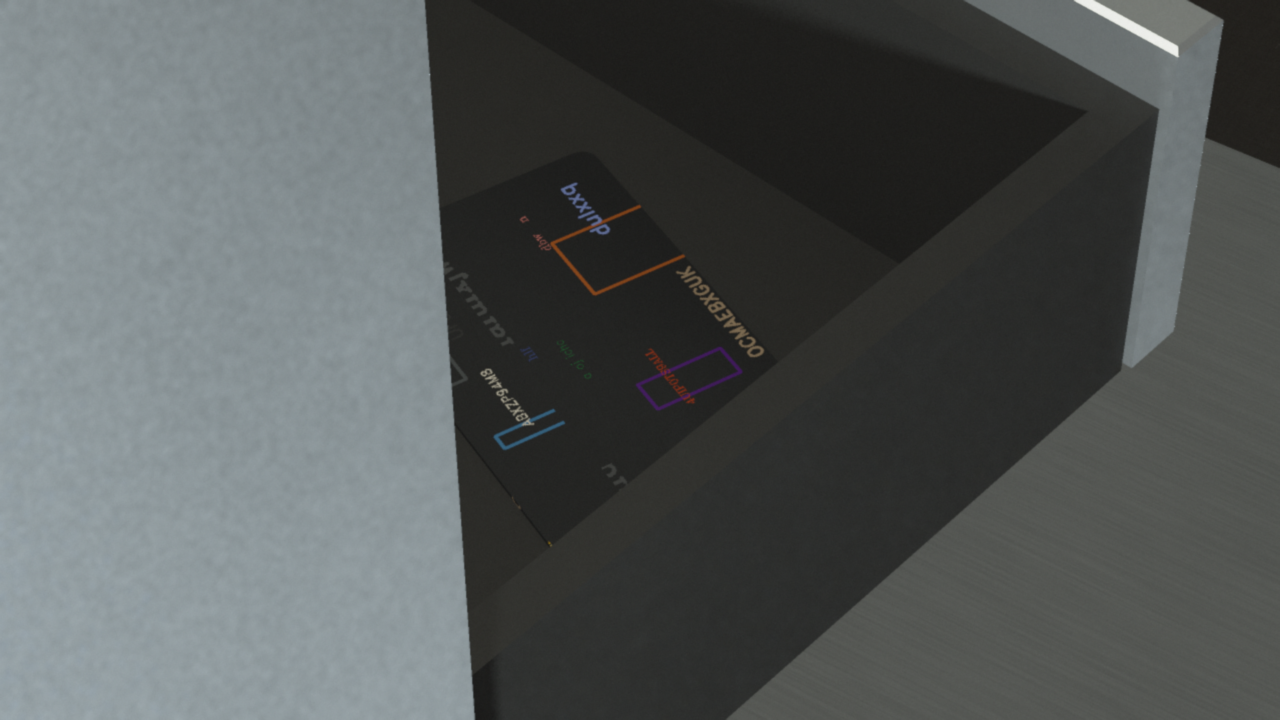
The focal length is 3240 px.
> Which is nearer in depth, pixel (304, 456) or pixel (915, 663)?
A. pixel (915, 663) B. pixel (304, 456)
B
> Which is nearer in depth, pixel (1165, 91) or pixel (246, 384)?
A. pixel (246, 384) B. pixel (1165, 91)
A
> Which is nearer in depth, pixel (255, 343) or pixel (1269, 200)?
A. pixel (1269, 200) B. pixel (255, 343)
B
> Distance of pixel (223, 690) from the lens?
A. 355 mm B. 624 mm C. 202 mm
A
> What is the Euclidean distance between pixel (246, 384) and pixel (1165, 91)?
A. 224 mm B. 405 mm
A
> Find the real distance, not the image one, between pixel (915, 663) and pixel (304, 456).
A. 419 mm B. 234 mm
A
